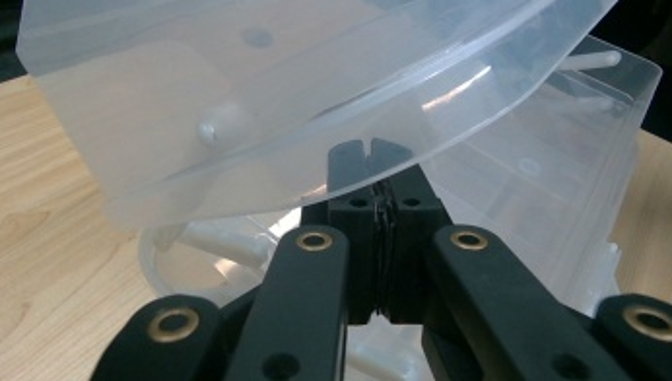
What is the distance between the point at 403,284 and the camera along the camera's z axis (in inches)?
3.58

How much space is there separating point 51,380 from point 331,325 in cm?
26.7

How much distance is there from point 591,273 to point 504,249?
0.195 metres

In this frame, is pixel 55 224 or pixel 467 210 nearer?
pixel 55 224

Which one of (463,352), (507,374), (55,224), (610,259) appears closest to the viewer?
(507,374)

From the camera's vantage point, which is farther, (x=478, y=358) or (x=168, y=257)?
(x=168, y=257)

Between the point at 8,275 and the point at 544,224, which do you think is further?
the point at 544,224

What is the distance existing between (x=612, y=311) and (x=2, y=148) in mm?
440

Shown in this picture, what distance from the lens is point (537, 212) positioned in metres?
0.387

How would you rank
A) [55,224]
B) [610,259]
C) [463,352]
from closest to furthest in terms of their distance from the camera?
[463,352]
[610,259]
[55,224]

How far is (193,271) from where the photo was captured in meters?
0.304

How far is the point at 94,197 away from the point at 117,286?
88 mm

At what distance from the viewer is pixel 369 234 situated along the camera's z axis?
88 mm

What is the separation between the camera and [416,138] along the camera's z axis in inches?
3.95

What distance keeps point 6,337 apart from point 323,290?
28.7 cm

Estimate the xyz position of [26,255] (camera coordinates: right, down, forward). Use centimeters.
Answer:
(-21.8, 4.6, 29.4)

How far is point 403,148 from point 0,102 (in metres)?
0.446

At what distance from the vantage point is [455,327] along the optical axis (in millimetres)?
77

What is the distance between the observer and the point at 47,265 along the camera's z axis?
11.48 inches

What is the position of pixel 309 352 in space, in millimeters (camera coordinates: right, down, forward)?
(-3, 20, 53)

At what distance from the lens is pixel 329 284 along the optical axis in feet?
0.219

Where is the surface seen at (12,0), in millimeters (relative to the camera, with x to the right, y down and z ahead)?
(-1331, -780, 1698)

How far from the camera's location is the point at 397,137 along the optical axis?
10.1 cm
